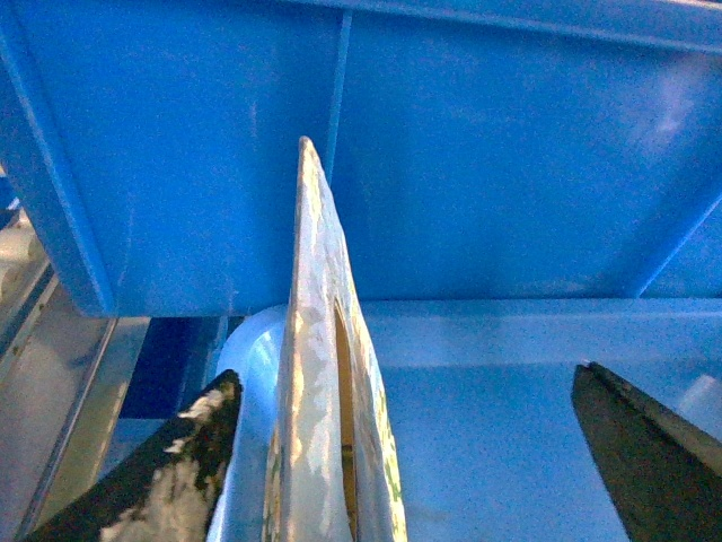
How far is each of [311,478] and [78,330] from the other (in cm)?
20.9

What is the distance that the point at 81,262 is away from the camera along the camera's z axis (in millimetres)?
195

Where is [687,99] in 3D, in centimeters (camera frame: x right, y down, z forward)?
(12.8, -7.3, 18.5)

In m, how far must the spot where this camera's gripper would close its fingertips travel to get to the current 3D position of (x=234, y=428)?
0.039

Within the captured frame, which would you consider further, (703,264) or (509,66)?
(703,264)

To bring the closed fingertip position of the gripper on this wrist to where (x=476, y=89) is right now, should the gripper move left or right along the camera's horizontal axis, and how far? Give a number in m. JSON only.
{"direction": "right", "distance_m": 0.029}

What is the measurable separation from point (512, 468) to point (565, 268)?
0.107m

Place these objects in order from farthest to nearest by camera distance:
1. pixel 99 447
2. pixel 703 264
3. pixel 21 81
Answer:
1. pixel 703 264
2. pixel 99 447
3. pixel 21 81

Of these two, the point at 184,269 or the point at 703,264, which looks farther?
the point at 703,264

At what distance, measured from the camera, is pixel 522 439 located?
225mm

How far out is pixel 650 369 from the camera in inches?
10.46

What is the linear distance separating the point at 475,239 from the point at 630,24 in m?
0.103

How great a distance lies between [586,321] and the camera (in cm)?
25.2

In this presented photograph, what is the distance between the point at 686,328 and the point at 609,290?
2.03 inches

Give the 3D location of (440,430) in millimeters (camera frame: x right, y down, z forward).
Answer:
(33, 75, 222)

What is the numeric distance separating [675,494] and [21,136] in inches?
7.92

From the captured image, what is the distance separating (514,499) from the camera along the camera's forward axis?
0.204 metres

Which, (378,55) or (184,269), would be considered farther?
(184,269)

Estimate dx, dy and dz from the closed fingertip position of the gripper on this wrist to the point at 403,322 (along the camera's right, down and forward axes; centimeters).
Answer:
(0.7, 0.0, 13.5)

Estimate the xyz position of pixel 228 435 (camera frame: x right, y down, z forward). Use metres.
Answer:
(-0.029, 0.031, 0.090)

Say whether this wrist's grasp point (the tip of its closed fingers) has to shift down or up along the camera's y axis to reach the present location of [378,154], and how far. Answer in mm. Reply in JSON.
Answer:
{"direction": "up", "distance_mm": 72}

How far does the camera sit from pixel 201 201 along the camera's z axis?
0.184 m

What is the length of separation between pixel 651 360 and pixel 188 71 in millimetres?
282

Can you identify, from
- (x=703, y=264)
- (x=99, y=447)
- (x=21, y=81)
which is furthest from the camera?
(x=703, y=264)

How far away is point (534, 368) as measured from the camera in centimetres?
25.3

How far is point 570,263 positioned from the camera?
24.5cm

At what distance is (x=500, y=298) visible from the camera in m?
0.255
